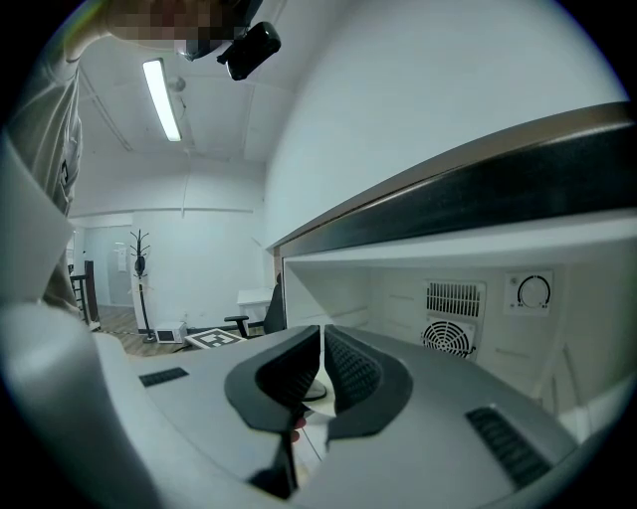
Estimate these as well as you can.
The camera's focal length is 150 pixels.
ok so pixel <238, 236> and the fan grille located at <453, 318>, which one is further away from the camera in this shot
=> Pixel <238, 236>.
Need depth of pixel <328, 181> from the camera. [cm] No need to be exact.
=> Approximately 67cm.
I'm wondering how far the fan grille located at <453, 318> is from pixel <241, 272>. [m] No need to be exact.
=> Approximately 2.76m.
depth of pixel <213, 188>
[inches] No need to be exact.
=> Approximately 87in.
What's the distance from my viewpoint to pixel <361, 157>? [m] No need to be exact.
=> Approximately 0.47m.
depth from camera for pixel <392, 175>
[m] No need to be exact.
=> Approximately 0.37m.
